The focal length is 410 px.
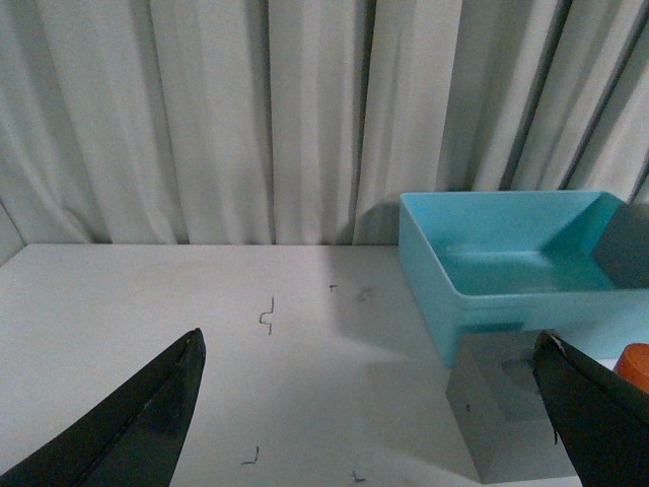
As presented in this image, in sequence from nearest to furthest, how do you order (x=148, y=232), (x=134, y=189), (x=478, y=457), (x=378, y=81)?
(x=478, y=457)
(x=378, y=81)
(x=134, y=189)
(x=148, y=232)

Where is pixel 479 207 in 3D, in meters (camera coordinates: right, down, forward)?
(0.223, -0.060, 0.581)

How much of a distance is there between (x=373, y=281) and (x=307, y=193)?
0.507 ft

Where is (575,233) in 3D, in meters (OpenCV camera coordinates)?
(0.386, -0.024, 0.618)

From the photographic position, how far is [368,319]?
49.2cm

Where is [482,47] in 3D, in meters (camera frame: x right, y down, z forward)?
(0.192, -0.246, 0.488)

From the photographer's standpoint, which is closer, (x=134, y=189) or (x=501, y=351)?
(x=501, y=351)

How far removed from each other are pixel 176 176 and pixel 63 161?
0.157 m

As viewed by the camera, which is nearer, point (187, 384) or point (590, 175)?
point (187, 384)

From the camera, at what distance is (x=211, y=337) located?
46.2 centimetres

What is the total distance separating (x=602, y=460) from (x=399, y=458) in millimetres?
296

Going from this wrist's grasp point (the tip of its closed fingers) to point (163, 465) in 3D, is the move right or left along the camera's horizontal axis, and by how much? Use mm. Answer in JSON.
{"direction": "left", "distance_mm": 41}

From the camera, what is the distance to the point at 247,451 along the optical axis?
1.130 ft

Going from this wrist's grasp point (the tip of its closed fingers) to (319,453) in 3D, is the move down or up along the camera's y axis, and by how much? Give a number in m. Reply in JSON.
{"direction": "down", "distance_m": 0.153}

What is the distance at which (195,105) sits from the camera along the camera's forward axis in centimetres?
49.5

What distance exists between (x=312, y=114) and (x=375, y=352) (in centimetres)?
29.7

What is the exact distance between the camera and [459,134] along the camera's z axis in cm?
55.0

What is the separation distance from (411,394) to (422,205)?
0.893 feet

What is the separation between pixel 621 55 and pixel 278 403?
1.866 feet

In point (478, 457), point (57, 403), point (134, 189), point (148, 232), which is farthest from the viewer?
point (148, 232)

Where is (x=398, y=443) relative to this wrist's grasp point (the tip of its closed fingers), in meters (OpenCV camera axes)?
(0.056, 0.149, 0.251)

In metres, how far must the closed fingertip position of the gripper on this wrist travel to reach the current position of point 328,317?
0.398

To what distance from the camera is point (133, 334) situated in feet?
1.529

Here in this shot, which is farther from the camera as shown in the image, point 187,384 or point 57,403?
point 57,403

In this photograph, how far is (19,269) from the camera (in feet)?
1.851

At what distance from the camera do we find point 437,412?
380 millimetres

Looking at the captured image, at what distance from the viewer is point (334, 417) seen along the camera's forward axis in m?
0.376
